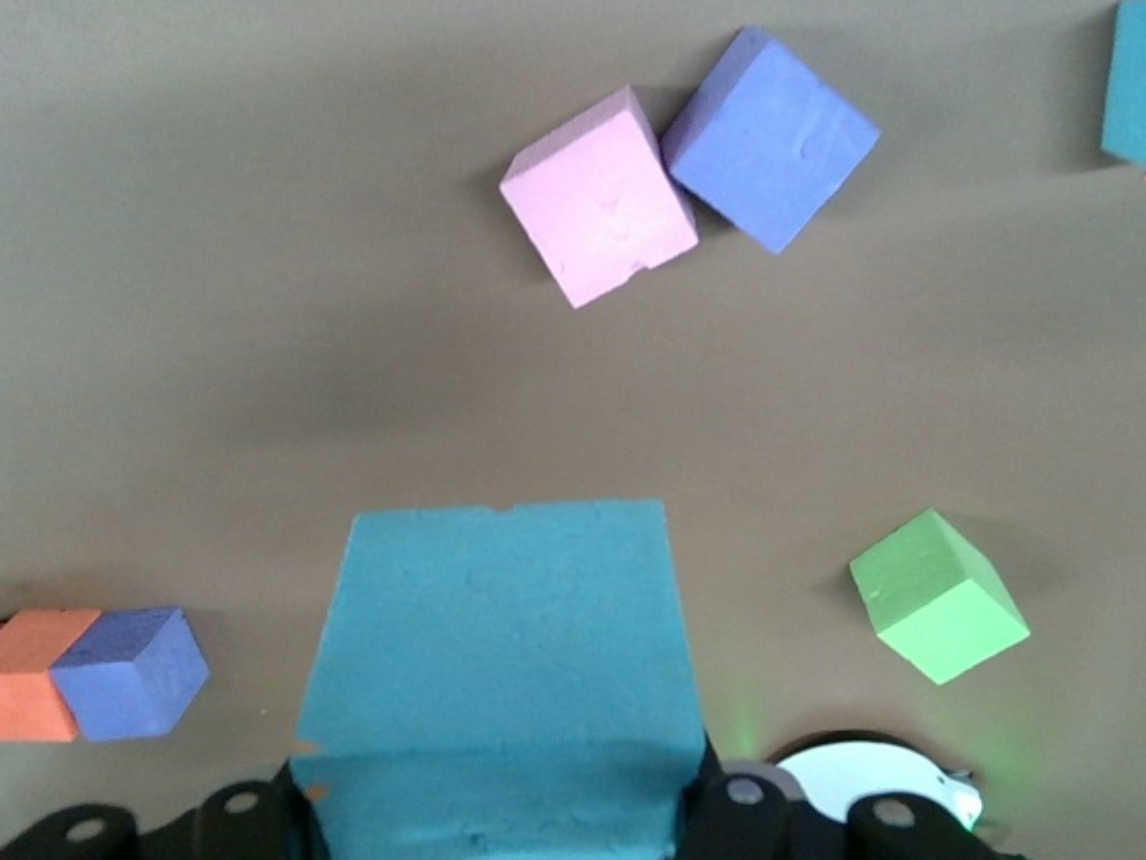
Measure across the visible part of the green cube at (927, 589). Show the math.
Physical size ~ 8.3 cm
Opposite edges: (892, 536), (977, 664)
Size in the image = sqrt((977 - 892)**2 + (664 - 536)**2) = 154 px
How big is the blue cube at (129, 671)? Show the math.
Physical size ~ 9.2 cm
Opposite edges: (104, 613), (157, 736)
Size in the image = sqrt((157 - 104)**2 + (736 - 613)**2) = 134 px
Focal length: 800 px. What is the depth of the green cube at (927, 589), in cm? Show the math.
Distance from the camera = focal length * physical size / size in the image = 800 * 8.3 / 154 = 43.1 cm
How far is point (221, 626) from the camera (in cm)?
55.2
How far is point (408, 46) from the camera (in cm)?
34.7
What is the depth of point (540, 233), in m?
0.327
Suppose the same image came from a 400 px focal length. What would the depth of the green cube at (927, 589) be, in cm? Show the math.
Distance from the camera = focal length * physical size / size in the image = 400 * 8.3 / 154 = 21.6 cm
